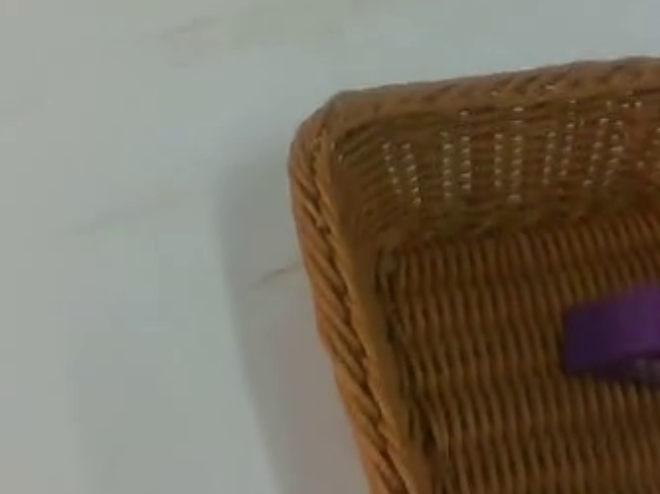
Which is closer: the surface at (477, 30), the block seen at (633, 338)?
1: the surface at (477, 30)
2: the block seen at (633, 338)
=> 2
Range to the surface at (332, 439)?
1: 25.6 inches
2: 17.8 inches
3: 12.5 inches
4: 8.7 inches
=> 2
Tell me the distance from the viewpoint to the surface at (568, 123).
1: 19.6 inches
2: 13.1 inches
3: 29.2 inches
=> 1
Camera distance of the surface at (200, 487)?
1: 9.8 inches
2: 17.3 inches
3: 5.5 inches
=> 2
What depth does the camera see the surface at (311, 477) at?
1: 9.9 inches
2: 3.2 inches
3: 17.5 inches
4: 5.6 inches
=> 3
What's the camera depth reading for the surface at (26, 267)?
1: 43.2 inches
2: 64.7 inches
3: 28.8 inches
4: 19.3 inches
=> 4
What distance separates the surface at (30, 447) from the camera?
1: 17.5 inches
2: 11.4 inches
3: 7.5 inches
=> 1
